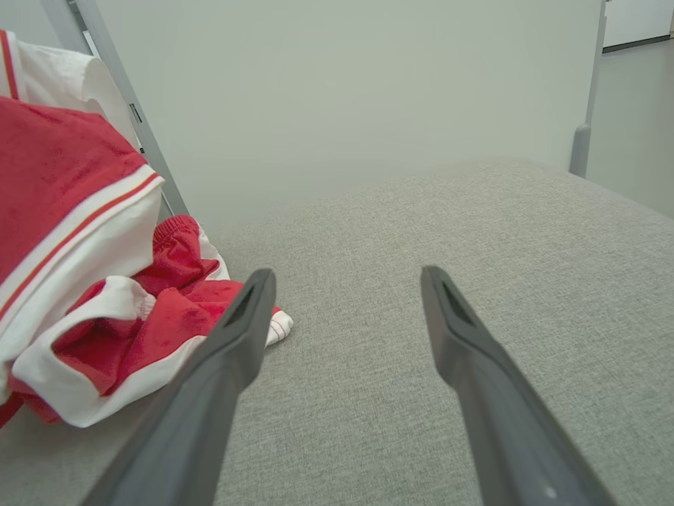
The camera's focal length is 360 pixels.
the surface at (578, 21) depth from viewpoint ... 28.4 in.
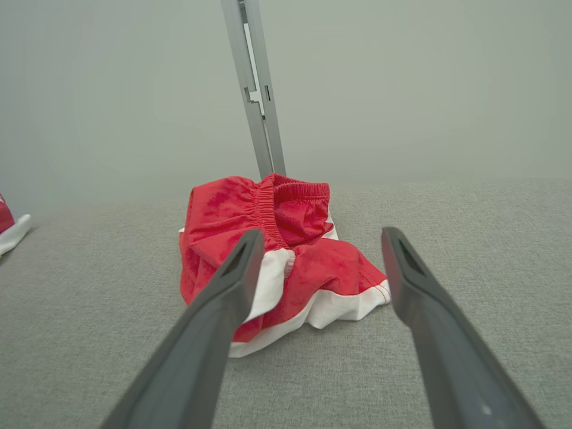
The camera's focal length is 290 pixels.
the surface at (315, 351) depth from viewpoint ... 8.4 in.
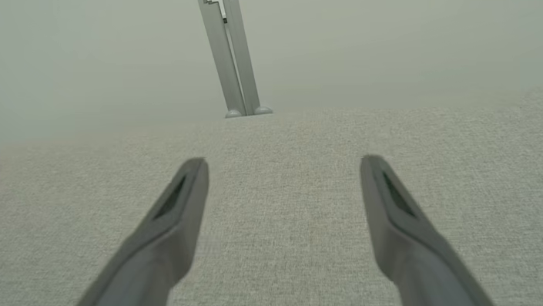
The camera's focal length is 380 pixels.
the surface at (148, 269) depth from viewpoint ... 2.9 in.
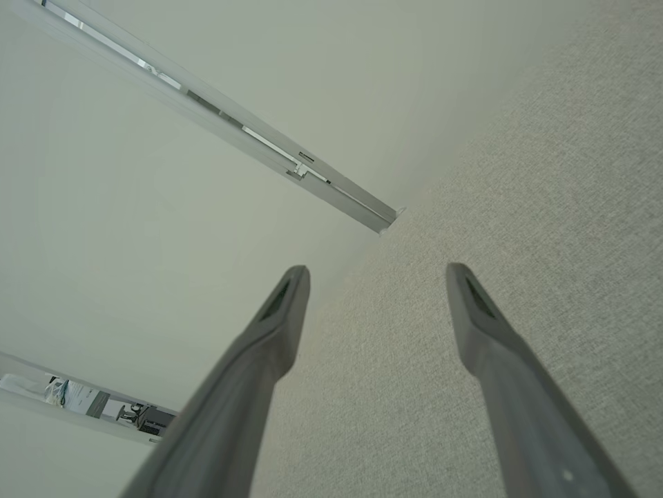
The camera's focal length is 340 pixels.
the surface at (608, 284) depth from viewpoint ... 6.3 in.
